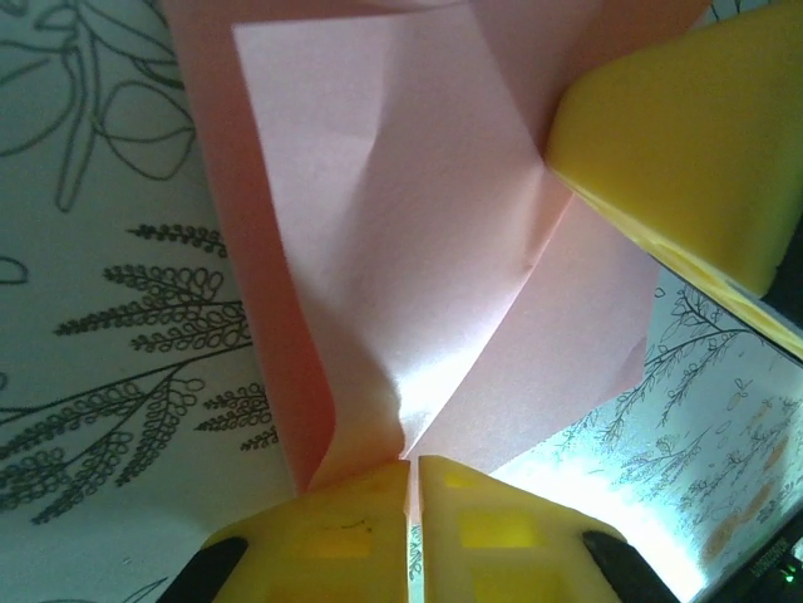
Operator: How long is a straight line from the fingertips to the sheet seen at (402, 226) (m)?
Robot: Approx. 0.050 m
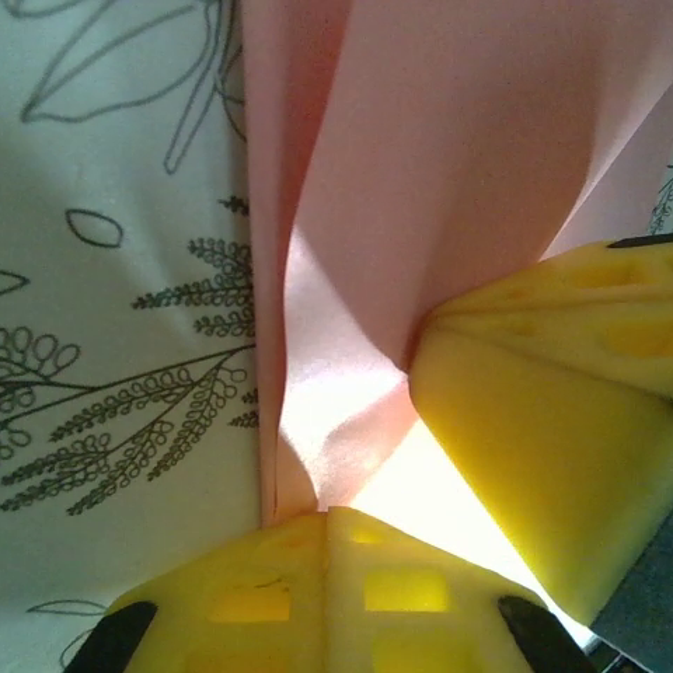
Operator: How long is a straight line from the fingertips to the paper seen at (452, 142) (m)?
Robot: Approx. 0.066 m
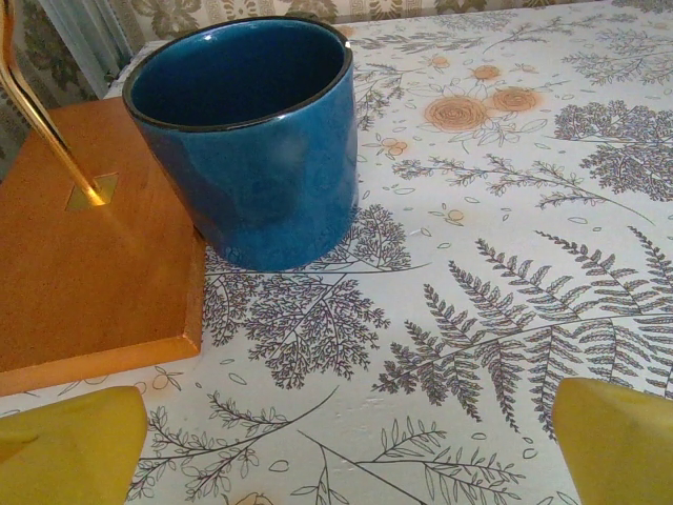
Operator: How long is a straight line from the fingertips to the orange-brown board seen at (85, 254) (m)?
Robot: Approx. 0.169 m
